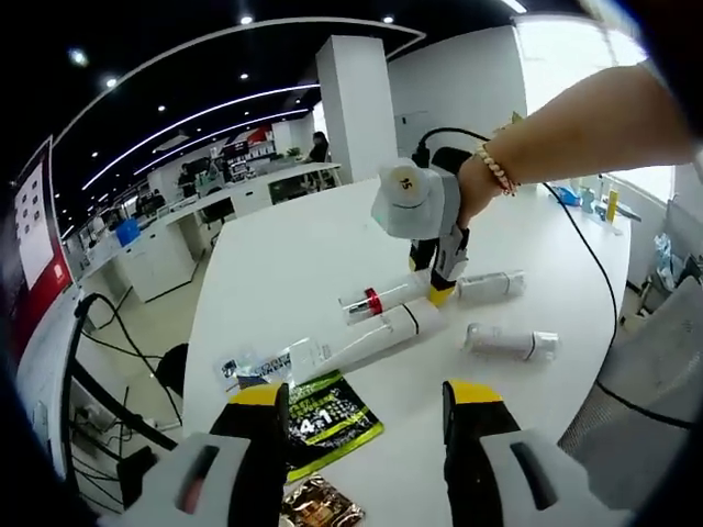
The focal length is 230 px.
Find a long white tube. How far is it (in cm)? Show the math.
Pixel: (313, 359)
Edge pixels: (358, 323), (370, 355)
Apparent size = sqrt((370 - 358)^2 + (355 - 323)^2) = 34 px
Actual size: about 4.2 cm
Distance from the camera = focal length * actual size / apparent size = 230 * 4.2 / 34 = 28.4 cm
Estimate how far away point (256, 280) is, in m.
0.45
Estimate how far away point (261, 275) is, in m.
0.46
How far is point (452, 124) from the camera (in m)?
2.32
